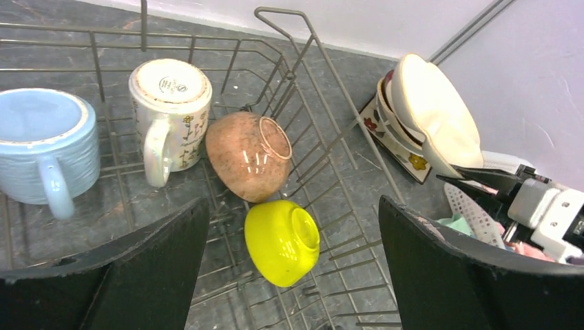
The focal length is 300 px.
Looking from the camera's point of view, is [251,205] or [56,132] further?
[251,205]

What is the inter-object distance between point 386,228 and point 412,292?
0.113 feet

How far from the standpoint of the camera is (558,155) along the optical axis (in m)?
0.677

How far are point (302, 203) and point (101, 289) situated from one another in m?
0.457

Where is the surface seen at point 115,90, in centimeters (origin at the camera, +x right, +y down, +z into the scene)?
(-28.0, -11.7, 45.5)

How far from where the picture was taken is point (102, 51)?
47.5cm

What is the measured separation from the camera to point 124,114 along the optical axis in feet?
1.455

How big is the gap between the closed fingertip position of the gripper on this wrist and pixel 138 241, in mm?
76

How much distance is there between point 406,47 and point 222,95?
59.0 centimetres

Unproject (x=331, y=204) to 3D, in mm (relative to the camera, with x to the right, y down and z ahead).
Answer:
(63, 70, 542)

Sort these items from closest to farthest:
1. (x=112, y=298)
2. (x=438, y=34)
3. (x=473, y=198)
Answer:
(x=112, y=298)
(x=473, y=198)
(x=438, y=34)

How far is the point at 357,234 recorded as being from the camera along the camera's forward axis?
1.768ft

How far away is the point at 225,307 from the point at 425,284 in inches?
14.31

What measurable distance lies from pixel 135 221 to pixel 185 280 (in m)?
0.327

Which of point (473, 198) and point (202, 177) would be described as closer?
point (473, 198)

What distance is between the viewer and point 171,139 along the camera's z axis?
340mm

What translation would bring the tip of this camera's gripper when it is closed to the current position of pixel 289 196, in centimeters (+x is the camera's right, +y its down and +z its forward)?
(-1.0, 3.4, 35.3)

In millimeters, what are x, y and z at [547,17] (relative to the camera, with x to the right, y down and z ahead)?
(585, -347, 688)

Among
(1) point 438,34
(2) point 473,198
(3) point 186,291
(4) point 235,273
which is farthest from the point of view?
(1) point 438,34

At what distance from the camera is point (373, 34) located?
77.5cm

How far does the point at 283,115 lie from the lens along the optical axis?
1.909ft

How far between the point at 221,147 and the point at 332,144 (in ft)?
0.435

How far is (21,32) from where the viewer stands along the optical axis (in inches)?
16.99

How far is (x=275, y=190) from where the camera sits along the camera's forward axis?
395 mm

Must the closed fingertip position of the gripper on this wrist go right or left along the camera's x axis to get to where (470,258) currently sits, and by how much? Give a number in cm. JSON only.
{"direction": "right", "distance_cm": 4.5}

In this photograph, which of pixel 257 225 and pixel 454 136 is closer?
pixel 257 225

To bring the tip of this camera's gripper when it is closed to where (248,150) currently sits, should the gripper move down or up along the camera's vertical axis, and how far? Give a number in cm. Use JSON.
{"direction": "up", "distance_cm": 3.7}
